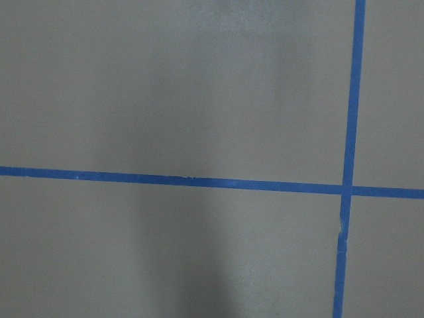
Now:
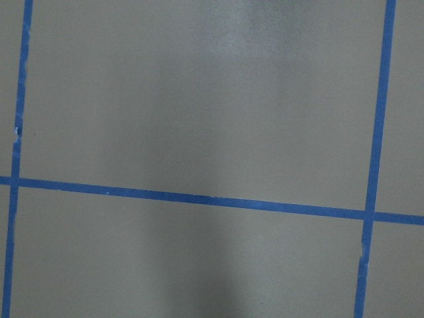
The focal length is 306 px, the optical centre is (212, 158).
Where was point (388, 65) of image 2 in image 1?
[362, 33]
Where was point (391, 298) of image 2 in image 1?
[371, 273]
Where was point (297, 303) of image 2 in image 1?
[276, 282]
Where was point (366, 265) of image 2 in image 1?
[345, 240]
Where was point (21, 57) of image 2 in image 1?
out of view
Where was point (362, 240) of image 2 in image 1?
[340, 216]
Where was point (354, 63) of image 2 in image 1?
[327, 31]
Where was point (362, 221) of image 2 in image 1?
[340, 196]
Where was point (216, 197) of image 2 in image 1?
[189, 177]
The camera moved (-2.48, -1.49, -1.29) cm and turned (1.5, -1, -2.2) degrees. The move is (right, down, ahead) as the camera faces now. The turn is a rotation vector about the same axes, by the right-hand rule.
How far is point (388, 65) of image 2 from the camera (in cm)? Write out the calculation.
In image 1: (362, 33)
Lens distortion: small
With the camera's turn undone = (362, 33) rotated by (-1.5, 1, 2.2) degrees = (372, 47)
Disparity in y = 47 - 65 = -18 px
Pixels from centre = 47 - 158 = -111 px
Depth = (focal length * move down - pixels from centre * move ahead) / disparity = (306 * (-1.49) - (-111) * (-1.29)) / (-18) = (-455.94 - 143.19) / (-18) = -599.13 / (-18) = 33.3 cm
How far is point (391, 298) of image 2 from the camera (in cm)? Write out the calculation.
In image 1: (371, 273)
Lens distortion: small
With the camera's turn undone = (371, 273) rotated by (-1.5, 1, 2.2) degrees = (375, 290)
Disparity in x = 375 - 391 = -16 px
Pixels from centre = 375 - 212 = 163 px
Depth = (focal length * move right - pixels from centre * move ahead) / disparity = (306 * (-2.48) - 163 * (-1.29)) / (-16) = (-758.88 - (-210.27)) / (-16) = -548.61 / (-16) = 34.3 cm
